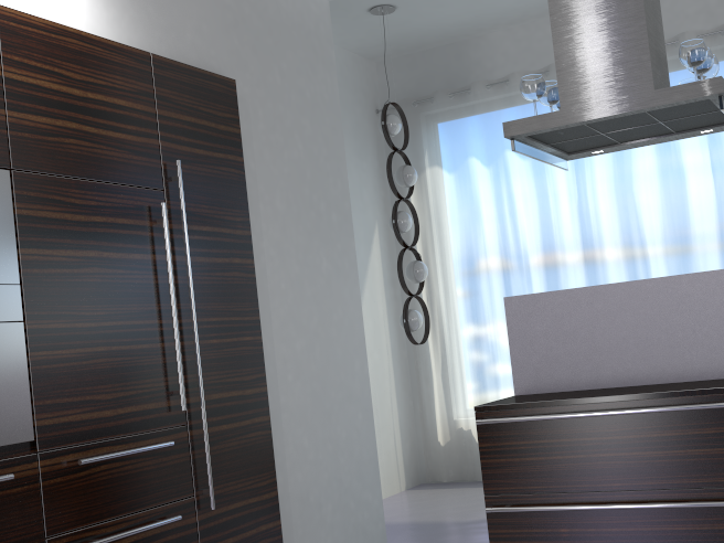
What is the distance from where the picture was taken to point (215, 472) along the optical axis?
14.0 feet

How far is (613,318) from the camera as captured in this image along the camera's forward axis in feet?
13.6

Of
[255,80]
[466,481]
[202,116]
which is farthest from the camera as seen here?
[466,481]

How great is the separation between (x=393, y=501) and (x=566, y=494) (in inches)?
140

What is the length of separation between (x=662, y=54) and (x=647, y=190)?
270 centimetres

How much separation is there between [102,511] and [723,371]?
2.50 metres

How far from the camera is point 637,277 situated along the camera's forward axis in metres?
7.02

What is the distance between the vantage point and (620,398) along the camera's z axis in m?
3.66

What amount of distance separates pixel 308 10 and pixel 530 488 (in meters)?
3.11

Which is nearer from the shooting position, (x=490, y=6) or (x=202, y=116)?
(x=202, y=116)

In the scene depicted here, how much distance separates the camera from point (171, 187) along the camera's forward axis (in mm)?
4287

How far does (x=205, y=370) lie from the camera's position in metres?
4.31

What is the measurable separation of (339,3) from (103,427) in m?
3.96

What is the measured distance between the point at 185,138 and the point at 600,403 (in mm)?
2142

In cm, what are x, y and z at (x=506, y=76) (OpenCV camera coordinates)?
(111, -150, 756)

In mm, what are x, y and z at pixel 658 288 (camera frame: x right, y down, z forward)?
(1248, 71, 4058)

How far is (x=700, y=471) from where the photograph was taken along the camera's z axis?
3.50 m

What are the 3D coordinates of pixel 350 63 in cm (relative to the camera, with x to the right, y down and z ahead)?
(-9, -164, 782)

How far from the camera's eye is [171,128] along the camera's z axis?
4.34 metres

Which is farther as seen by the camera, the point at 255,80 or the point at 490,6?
the point at 490,6

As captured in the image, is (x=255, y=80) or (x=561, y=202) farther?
(x=561, y=202)

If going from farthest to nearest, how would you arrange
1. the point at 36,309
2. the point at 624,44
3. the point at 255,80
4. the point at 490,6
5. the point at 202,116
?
the point at 490,6 > the point at 255,80 > the point at 202,116 > the point at 624,44 > the point at 36,309

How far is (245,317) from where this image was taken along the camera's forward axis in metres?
4.62
